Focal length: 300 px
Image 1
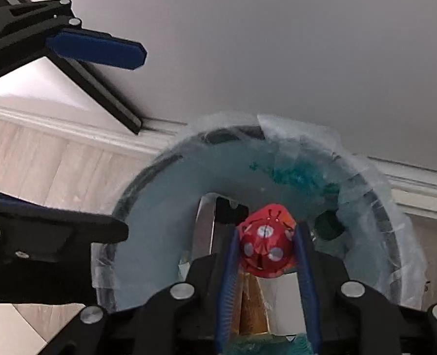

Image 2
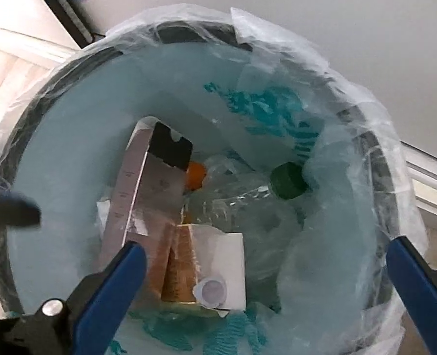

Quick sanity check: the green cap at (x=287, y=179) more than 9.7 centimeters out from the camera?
Yep.
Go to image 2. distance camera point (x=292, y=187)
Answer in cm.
The depth is 24.3 centimeters.
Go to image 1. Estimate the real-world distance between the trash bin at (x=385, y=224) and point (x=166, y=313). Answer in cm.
Around 15.6 centimeters.
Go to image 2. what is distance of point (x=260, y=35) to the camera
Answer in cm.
It's roughly 14.2 centimeters from the lens.
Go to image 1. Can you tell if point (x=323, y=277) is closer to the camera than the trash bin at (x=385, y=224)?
Yep.
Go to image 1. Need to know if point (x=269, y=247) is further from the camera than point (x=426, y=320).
Yep.
